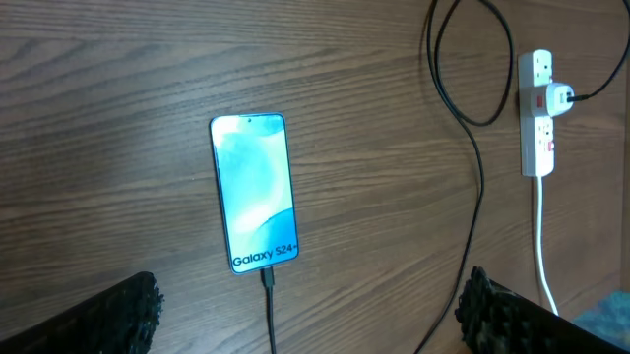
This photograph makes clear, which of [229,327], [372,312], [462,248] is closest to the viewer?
[229,327]

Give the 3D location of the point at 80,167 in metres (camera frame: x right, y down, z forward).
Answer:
(-0.194, -0.008, 0.262)

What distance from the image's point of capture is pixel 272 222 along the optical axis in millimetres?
336

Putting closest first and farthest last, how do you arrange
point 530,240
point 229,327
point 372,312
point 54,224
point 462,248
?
point 54,224
point 229,327
point 372,312
point 462,248
point 530,240

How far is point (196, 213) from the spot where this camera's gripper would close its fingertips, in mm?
241

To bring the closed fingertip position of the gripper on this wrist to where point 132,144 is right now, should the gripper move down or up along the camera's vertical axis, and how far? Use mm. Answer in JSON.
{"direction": "up", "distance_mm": 63}

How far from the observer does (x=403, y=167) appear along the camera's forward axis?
42.5 centimetres

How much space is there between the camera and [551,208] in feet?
1.994

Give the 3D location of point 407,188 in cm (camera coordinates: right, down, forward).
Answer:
(12.3, 1.4, 43.0)

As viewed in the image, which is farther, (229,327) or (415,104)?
(415,104)

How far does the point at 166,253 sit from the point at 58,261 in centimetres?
8.1

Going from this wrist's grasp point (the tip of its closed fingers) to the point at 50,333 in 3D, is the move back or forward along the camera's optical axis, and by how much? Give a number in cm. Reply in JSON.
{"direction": "back", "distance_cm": 3.5}

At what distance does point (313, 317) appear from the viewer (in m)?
0.379

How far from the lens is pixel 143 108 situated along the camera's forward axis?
280 millimetres

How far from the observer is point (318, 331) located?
38.3 centimetres

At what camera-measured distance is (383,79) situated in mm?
398

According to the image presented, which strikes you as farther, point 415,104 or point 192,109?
point 415,104

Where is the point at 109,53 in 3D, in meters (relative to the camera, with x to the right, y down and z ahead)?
(-0.172, -0.104, 0.265)

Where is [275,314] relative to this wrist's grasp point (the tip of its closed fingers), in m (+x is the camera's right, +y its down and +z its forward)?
(-0.044, 0.118, 0.260)

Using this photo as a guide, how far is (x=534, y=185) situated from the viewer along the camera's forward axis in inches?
22.54

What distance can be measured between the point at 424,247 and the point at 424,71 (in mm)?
244

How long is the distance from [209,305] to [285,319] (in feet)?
0.295

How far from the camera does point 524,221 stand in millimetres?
569

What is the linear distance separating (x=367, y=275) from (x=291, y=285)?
4.17 inches

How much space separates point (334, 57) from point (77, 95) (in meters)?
0.250

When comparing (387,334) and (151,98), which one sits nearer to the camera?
(151,98)

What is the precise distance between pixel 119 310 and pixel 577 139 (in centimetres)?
80.4
